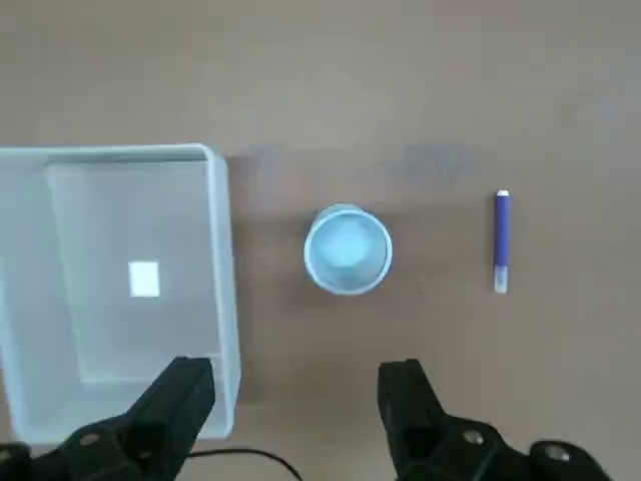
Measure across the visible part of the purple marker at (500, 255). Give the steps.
Physical size ≈ 13.5 cm
Opposite edges: (500, 293), (502, 189)
Apparent size = √((502 - 500)² + (293 - 189)²) = 104 px
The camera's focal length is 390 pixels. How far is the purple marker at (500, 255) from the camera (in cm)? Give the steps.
Distance = focal length · physical size / apparent size = 390 · 13.5 / 104 = 50.6 cm
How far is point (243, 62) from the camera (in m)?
0.451
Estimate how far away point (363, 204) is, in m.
0.487
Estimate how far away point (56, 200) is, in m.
0.477
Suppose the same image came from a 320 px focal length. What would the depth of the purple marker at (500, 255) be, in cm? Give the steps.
Distance = focal length · physical size / apparent size = 320 · 13.5 / 104 = 41.5 cm
